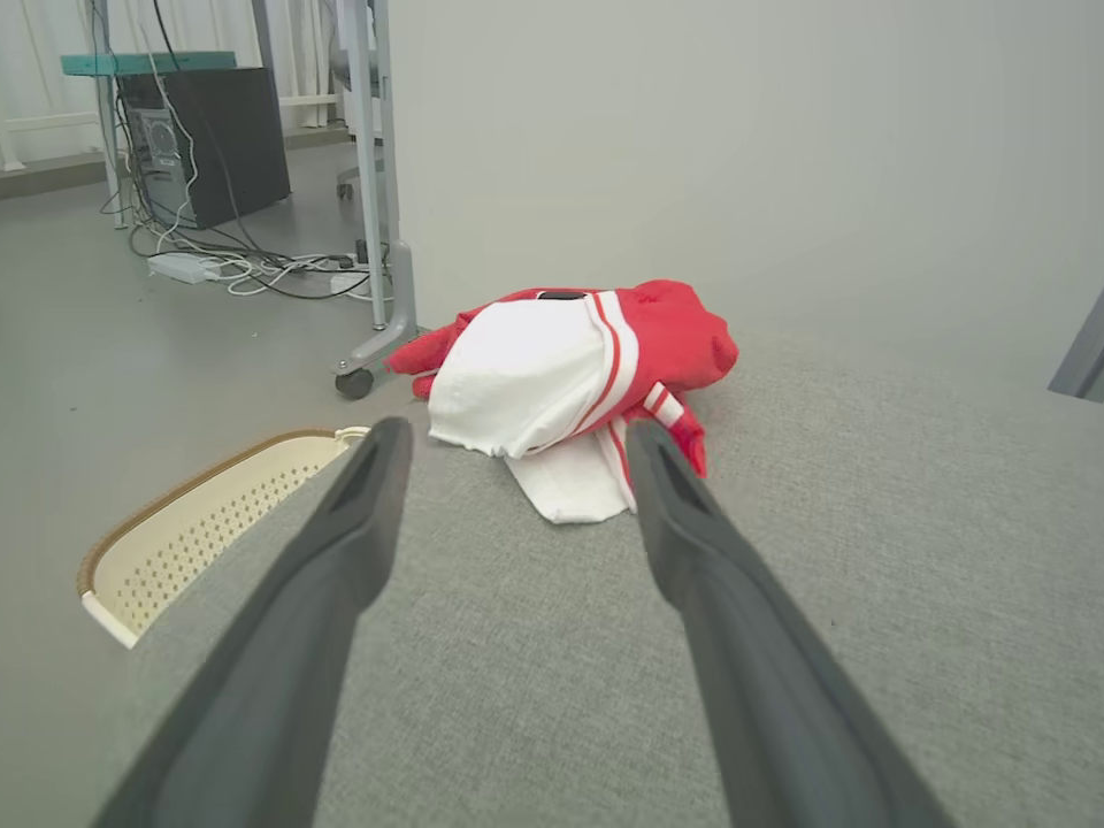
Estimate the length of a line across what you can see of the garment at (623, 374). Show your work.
Real size ≈ 15.8 cm
Endpoints: (468, 447), (726, 327)
Apparent size = √((726 - 468)² + (447 - 327)²) = 285 px
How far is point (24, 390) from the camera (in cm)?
104.2
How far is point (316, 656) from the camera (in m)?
0.065
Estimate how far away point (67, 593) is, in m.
0.660
